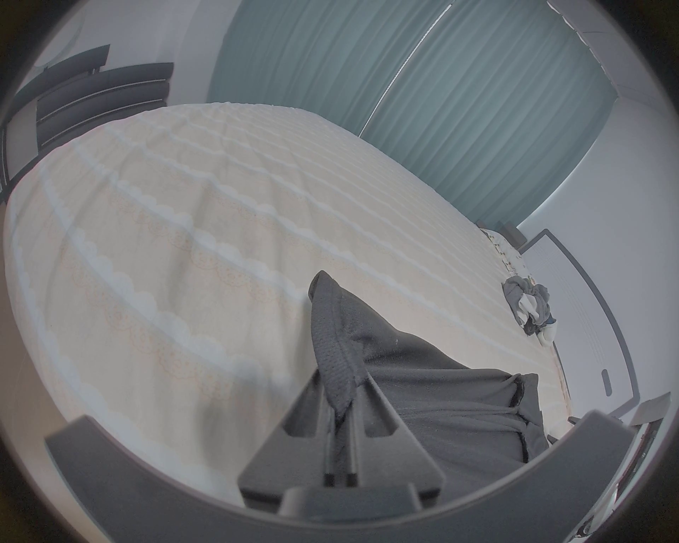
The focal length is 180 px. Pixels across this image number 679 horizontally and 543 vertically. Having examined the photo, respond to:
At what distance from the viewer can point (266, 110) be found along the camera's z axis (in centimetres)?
53.6

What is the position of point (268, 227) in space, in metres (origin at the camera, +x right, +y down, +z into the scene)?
(-0.075, -0.048, 0.189)

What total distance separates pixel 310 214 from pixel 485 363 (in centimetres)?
36.4

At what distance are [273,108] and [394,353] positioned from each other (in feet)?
3.179

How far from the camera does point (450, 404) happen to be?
15.2cm

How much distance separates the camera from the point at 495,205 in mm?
1333

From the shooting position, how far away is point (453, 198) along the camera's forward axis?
1.412 metres

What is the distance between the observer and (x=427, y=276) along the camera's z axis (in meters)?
0.292

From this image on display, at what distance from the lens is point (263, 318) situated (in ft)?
0.436

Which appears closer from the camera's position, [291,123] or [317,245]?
[317,245]

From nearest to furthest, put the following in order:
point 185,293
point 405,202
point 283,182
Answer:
point 185,293 → point 283,182 → point 405,202

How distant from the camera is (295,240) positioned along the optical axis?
19.7 cm

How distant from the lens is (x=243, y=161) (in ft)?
0.803

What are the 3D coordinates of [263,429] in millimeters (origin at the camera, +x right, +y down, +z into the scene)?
(-46, 98, 87)

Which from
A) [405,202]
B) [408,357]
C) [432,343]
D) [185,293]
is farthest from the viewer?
[405,202]

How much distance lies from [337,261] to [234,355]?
142 millimetres

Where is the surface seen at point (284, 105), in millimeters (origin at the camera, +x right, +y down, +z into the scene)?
(-460, -1425, 1202)

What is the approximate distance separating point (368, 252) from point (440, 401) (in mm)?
199

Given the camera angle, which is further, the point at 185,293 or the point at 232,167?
the point at 232,167

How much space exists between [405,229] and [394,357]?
0.933 ft

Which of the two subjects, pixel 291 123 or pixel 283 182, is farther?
pixel 291 123

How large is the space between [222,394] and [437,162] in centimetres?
175.3

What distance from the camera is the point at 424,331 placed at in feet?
0.686
